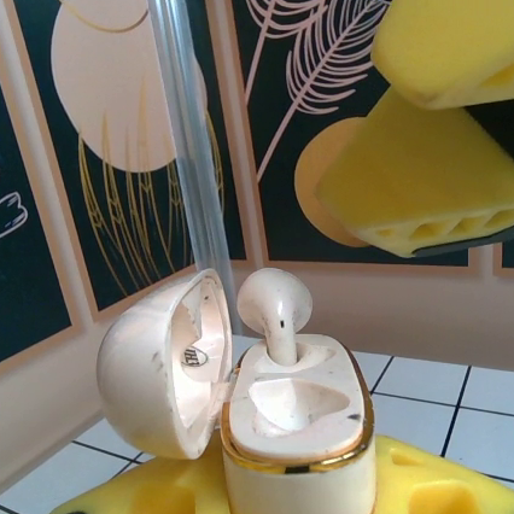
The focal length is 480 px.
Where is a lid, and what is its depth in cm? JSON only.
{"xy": [163, 373], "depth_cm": 7.2}
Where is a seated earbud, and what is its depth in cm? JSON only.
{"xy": [273, 298], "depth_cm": 9.4}
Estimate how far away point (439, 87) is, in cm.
7.0
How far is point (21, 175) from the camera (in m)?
0.531
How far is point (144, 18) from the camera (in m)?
0.671
